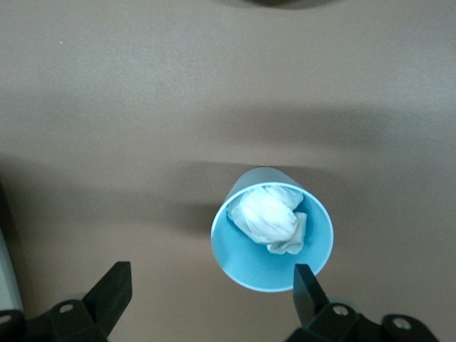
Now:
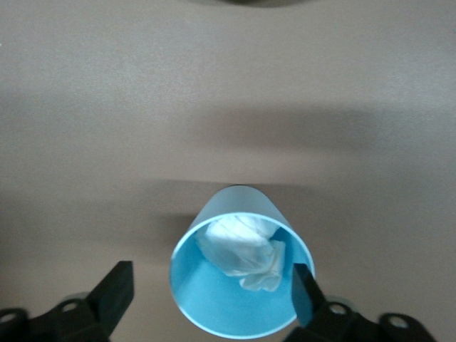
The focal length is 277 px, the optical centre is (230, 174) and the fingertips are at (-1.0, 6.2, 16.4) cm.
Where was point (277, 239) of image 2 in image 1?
[300, 211]
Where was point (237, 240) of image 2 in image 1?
[265, 211]
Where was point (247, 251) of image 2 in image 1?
[274, 220]
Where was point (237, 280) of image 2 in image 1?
[265, 245]
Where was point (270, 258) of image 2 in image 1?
[293, 226]
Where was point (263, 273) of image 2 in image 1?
[287, 240]
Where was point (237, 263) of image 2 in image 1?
[265, 232]
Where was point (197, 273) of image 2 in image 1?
[231, 240]
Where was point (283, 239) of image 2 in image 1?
[305, 211]
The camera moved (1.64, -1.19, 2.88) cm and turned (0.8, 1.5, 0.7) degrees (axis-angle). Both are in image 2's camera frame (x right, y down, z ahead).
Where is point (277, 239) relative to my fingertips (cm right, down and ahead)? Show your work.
In image 1: (300, 211)
Lens distortion: small
Without the rotation = (300, 211) rotated by (-0.8, -1.5, -0.7) degrees = (293, 214)
Shift in y = 214 − 239 = -25 px
Pixels from centre = 214 − 174 = 40 px
Depth = (focal length × move down − pixels from centre × move ahead) ÷ shift = (277 × (-1.19) − 40 × 2.88) ÷ (-25) = (-329.63 − 115.2) ÷ (-25) = -444.83 ÷ (-25) = 17.8 cm
Right of the camera = (x − centre x) × depth ÷ focal length = (277 − 230) × 17.8 ÷ 277 = 3.0 cm
Down from the camera = (y − centre y) × depth ÷ focal length = (239 − 174) × 17.8 ÷ 277 = 4.2 cm
From the fingertips = (right, down, depth) − fingertips = (3.0, 4.2, 17.8) − (-1.0, 6.2, 16.4) = (4.0, -2.0, 1.4) cm
Between the fingers? no
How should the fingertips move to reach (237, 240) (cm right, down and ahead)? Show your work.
In image 1: (265, 211)
Lens distortion: small
Without the rotation = (265, 211) rotated by (-0.8, -1.5, -0.7) degrees = (258, 214)
Shift in y = 214 − 240 = -26 px
Pixels from centre = 214 − 174 = 40 px
Depth = (focal length × move down − pixels from centre × move ahead) ÷ shift = (277 × (-1.19) − 40 × 2.88) ÷ (-26) = (-329.63 − 115.2) ÷ (-26) = -444.83 ÷ (-26) = 17.1 cm
Right of the camera = (x − centre x) × depth ÷ focal length = (237 − 230) × 17.1 ÷ 277 = 0.4 cm
Down from the camera = (y − centre y) × depth ÷ focal length = (240 − 174) × 17.1 ÷ 277 = 4.1 cm
From the fingertips = (right, down, depth) − fingertips = (0.4, 4.1, 17.1) − (-1.0, 6.2, 16.4) = (1.4, -2.1, 0.7) cm
Between the fingers? no
